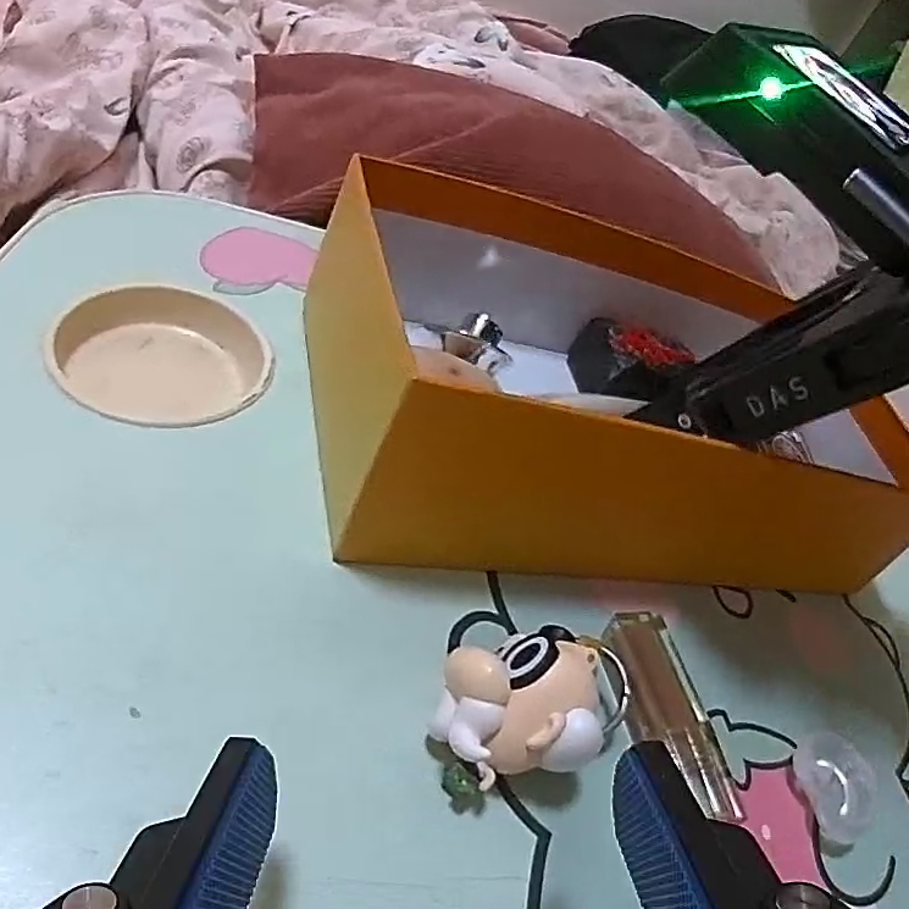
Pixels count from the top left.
Question: width of the small pale figurine less than 0.02 m?
Options: Yes | No
Answer: No

Question: To put the orange box at (433, 472) at the small pale figurine, which way in the frame must it move? Answer with up or down.
Options: down | up
Answer: down

